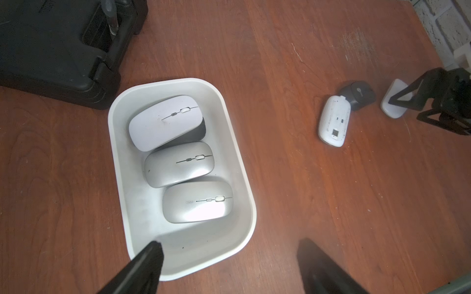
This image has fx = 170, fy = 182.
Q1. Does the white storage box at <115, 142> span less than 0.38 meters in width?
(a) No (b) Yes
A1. (b)

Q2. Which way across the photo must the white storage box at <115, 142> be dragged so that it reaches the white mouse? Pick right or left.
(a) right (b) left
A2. (a)

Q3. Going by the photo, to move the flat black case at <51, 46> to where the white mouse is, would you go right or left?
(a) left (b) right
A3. (b)

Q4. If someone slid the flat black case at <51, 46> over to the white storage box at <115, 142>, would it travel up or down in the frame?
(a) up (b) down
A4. (b)

